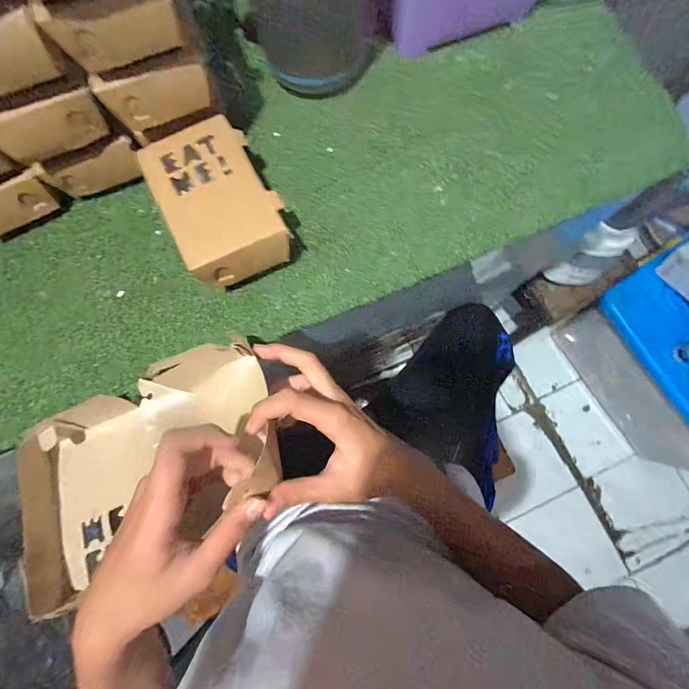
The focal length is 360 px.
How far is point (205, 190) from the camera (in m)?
0.319
